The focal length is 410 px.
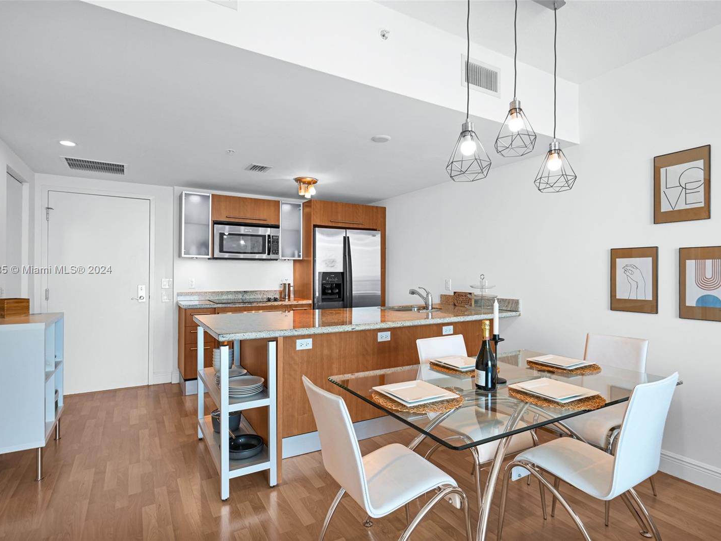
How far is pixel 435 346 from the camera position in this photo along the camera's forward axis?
2570mm

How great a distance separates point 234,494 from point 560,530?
1.74 meters

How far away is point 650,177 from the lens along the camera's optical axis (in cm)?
276

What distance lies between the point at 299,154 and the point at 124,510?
2749 millimetres

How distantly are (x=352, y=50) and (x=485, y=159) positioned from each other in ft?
6.06

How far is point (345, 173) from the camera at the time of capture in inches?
163

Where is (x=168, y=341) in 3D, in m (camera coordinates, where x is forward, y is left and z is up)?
(4.72, 2.25, -0.84)

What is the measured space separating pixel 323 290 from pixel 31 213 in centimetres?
312

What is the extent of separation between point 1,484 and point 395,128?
335cm

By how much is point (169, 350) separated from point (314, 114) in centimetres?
347

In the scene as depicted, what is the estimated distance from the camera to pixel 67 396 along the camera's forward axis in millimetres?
4178

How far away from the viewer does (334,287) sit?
17.1ft

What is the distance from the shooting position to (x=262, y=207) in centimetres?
501

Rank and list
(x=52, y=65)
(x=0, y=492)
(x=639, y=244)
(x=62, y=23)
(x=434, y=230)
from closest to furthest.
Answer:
1. (x=62, y=23)
2. (x=52, y=65)
3. (x=0, y=492)
4. (x=639, y=244)
5. (x=434, y=230)

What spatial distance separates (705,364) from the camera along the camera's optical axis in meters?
2.49

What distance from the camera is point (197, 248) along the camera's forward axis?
4.64m

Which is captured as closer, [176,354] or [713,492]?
[713,492]

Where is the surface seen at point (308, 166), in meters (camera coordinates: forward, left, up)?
(3.87, 0.50, 1.00)

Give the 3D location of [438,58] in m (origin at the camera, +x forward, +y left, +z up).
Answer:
(2.43, -0.47, 1.27)

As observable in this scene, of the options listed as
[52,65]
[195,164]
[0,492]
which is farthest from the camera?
[195,164]

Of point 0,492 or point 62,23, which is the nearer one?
point 62,23

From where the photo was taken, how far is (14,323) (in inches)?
96.2

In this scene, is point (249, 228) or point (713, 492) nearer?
point (713, 492)
